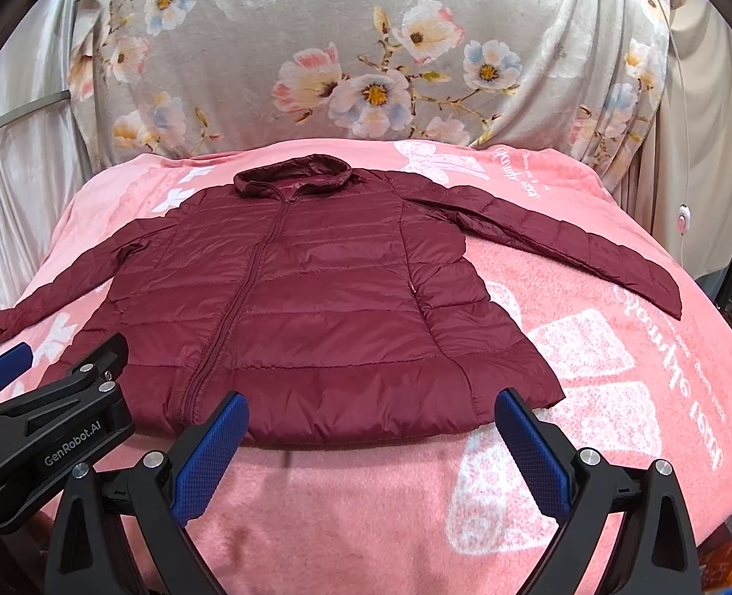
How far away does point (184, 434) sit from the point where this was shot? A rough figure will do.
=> 8 cm
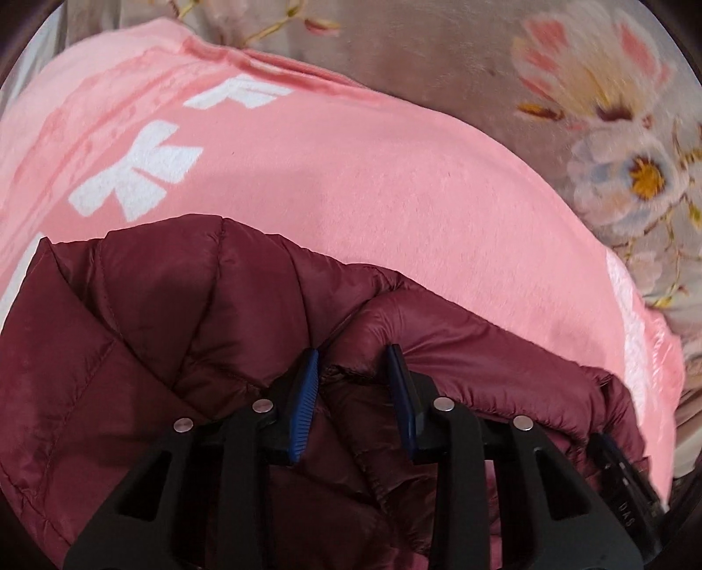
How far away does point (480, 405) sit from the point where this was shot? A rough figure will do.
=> 12 cm
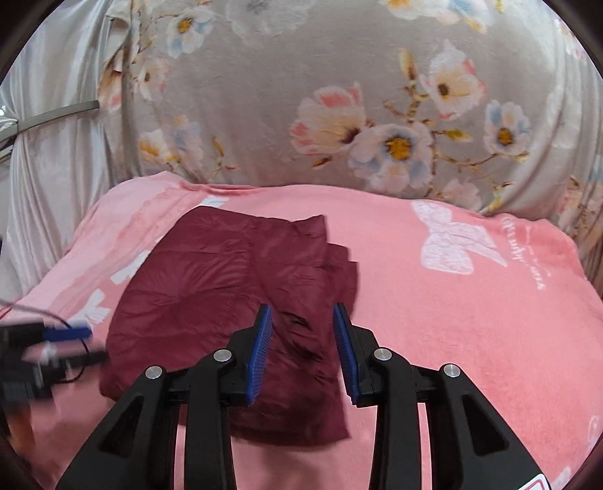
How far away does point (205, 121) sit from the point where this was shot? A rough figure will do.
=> 53 cm
